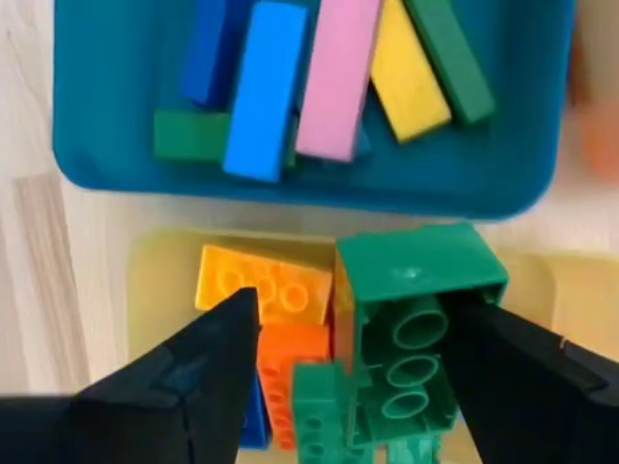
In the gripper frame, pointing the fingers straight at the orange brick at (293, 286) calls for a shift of 1.7 cm to the left and 3.3 cm down.
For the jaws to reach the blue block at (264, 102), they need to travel 2.8 cm to the left, 4.7 cm up and 9.6 cm forward.
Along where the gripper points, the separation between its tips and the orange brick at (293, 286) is 8.4 cm.
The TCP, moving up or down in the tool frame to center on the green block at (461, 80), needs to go 5.5 cm up.
